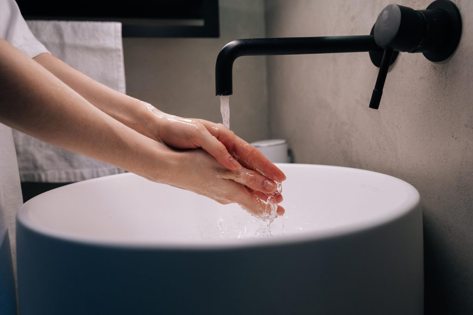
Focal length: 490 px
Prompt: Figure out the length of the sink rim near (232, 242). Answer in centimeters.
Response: 36.0 cm

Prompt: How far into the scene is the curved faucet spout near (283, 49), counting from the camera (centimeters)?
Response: 58.7 cm

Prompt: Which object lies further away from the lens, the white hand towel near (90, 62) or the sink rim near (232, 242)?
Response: the white hand towel

